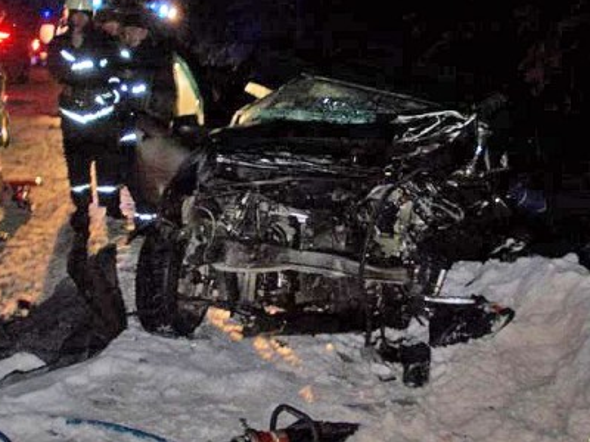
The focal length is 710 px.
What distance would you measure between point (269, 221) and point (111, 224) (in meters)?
2.85

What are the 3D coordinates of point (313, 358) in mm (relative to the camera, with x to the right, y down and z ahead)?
(105, 791, 4138)

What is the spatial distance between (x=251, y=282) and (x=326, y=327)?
1.60ft

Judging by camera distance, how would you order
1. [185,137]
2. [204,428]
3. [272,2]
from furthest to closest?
[272,2] → [185,137] → [204,428]

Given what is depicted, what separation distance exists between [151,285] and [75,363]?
56cm

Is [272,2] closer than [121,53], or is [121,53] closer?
[121,53]

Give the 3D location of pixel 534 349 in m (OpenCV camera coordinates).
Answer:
(1.35, 0.72, 4.08)

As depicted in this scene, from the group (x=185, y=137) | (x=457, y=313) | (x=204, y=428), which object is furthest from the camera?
(x=185, y=137)

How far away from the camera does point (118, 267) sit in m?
5.38

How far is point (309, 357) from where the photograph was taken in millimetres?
4149

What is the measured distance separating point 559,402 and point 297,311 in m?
1.41

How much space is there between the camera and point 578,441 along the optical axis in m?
3.28

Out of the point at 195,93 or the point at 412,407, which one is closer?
the point at 412,407

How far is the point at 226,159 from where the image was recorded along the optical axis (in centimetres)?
389

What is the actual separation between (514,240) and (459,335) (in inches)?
33.2

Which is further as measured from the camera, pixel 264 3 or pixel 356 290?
pixel 264 3

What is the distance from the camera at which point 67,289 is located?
4.89 meters

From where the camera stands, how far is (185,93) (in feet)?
19.3

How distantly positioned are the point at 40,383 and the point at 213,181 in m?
1.35

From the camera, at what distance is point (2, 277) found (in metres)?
5.04

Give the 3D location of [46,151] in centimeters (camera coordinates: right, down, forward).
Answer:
(-305, -86, 862)

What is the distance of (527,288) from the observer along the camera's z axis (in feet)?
14.7

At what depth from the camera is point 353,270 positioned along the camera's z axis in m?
3.77
